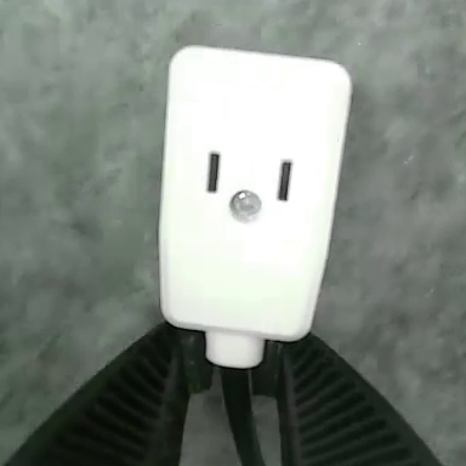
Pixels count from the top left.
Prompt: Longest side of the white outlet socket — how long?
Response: roughly 6.0 cm

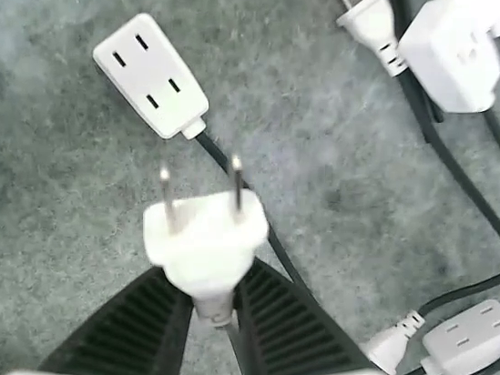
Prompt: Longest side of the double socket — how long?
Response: roughly 5.4 cm

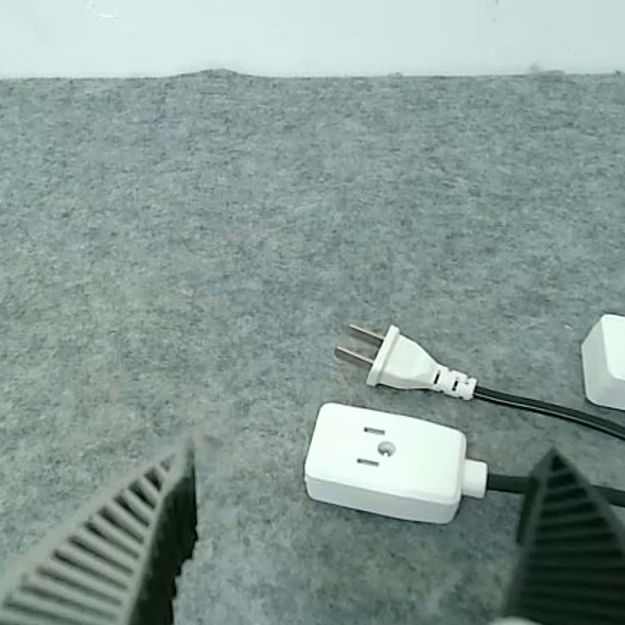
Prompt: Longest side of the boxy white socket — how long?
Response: roughly 5.8 cm

